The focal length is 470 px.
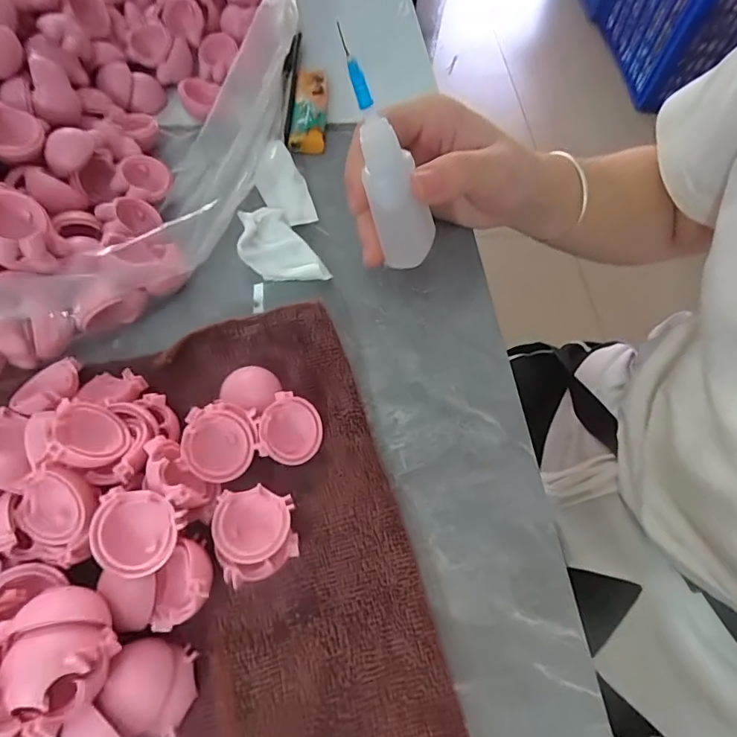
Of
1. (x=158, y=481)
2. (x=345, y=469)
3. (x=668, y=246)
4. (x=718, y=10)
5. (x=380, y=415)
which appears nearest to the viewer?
(x=158, y=481)

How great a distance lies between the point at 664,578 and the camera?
32.5 cm

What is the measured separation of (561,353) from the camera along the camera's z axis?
472 mm

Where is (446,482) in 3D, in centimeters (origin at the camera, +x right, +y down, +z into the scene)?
(3.7, 5.4, 22.5)

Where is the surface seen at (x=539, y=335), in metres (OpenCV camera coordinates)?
(0.281, -0.054, 0.778)

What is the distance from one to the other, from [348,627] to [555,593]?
91mm

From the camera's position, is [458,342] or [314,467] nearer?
[314,467]

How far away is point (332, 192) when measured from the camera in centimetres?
30.9

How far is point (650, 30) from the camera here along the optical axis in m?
1.66

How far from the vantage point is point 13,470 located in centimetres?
18.3

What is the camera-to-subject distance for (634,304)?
2.475ft

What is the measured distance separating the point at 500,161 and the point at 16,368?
25.2cm

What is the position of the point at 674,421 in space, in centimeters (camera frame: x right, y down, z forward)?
(19.2, 3.3, 29.6)

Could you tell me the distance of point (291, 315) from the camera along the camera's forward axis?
0.24 m

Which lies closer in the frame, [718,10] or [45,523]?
[45,523]

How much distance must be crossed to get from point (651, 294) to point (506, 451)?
0.65m

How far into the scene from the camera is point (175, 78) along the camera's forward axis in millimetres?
330

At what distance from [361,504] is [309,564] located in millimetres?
32

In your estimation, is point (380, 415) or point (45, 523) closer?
point (45, 523)

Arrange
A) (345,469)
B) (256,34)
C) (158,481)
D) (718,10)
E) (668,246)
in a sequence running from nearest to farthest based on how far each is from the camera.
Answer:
(158,481) → (345,469) → (256,34) → (668,246) → (718,10)

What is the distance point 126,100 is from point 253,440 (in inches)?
10.63

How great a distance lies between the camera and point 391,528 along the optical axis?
203 millimetres

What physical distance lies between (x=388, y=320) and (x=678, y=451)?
7.58 inches
